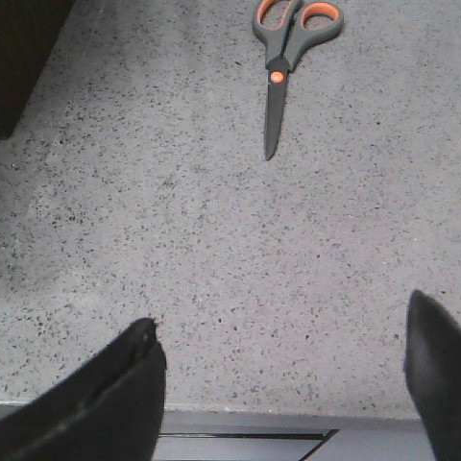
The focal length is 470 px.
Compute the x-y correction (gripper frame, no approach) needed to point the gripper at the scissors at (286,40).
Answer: Right 0.002 meters, up 0.071 meters.
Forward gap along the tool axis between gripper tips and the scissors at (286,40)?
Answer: Approximately 0.339 meters.
